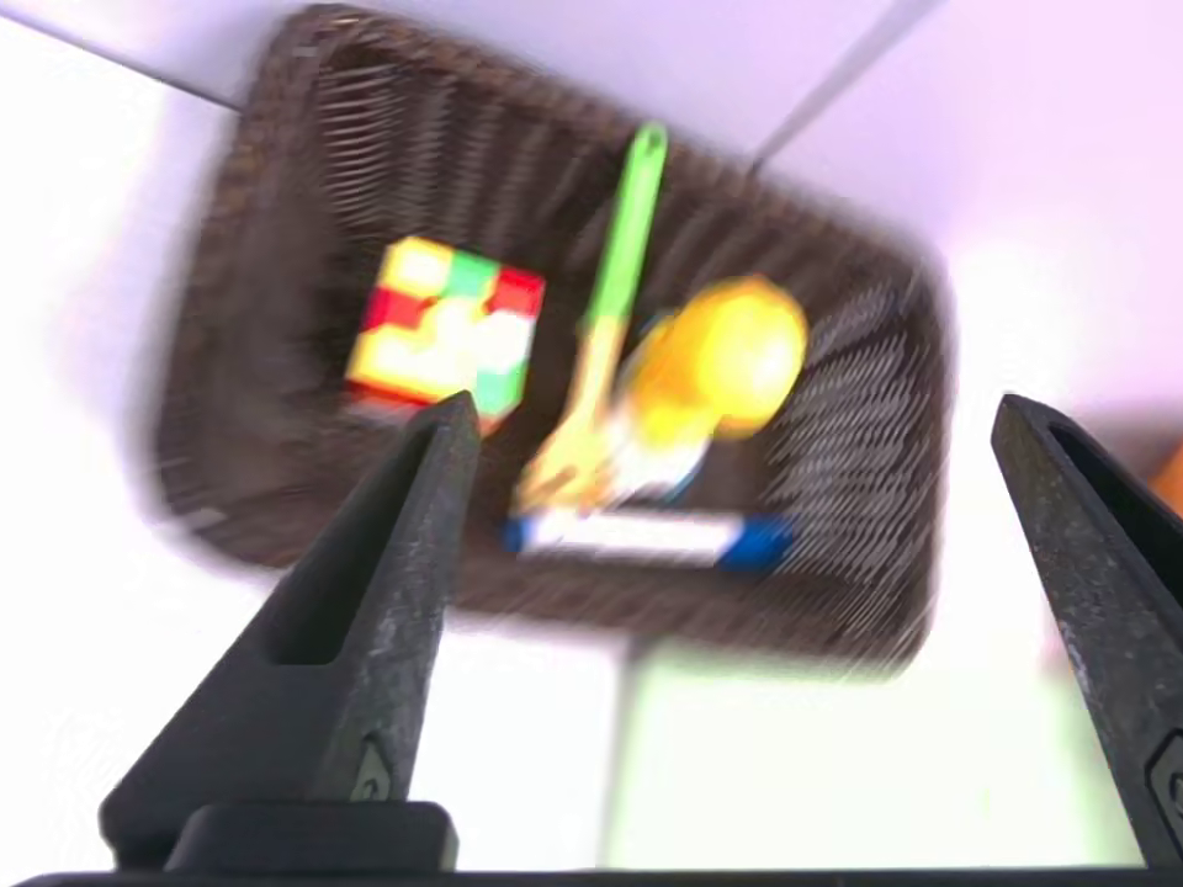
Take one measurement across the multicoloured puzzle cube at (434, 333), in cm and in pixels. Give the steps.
Physical size ≈ 6.2 cm
Endpoints: (366, 312), (527, 362)
Apparent size = √((527 - 366)² + (362 - 312)²) = 169 px
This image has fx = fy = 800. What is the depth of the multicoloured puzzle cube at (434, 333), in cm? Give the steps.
Depth = focal length × physical size / apparent size = 800 × 6.2 / 169 = 29.3 cm
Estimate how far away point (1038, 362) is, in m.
0.47
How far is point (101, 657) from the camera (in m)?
0.30
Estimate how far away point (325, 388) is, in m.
0.34
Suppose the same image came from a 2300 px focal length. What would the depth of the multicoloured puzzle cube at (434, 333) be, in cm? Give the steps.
Depth = focal length × physical size / apparent size = 2300 × 6.2 / 169 = 84.4 cm
